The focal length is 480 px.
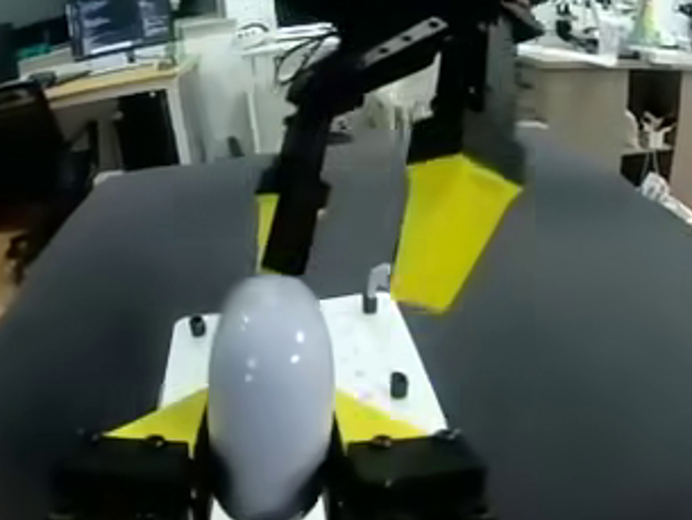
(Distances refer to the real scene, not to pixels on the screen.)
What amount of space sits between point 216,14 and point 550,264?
2.758 m

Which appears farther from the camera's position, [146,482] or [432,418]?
[432,418]

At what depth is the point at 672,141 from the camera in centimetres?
156.6

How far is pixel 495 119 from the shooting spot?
114mm

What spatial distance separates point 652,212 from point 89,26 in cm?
256.8

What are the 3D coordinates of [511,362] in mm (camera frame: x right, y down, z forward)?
(106, 65, 286)

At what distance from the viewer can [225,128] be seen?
2.580 m

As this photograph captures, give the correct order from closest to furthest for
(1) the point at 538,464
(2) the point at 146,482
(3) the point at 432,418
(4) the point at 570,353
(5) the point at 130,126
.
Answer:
(2) the point at 146,482, (1) the point at 538,464, (3) the point at 432,418, (4) the point at 570,353, (5) the point at 130,126

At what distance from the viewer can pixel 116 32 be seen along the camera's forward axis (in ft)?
6.765

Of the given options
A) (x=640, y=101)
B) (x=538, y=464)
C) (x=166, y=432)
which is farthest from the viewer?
(x=640, y=101)

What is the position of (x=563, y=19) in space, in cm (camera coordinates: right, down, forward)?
(122.7, -123.0, 214.5)

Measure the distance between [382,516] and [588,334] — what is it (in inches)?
10.94

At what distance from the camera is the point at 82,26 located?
2.005 metres

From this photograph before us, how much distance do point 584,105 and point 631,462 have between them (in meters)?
1.486

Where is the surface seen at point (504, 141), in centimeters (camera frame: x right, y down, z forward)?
(4.2, -2.9, 11.6)

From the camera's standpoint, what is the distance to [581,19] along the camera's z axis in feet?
6.866

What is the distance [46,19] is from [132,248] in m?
2.966

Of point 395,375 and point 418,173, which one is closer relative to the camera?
point 418,173

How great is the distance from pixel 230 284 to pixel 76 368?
0.466 ft

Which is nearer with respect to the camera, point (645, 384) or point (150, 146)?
point (645, 384)

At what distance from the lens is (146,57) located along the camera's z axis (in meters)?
2.160

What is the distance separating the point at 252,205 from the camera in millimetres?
515

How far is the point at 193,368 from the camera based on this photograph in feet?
0.949
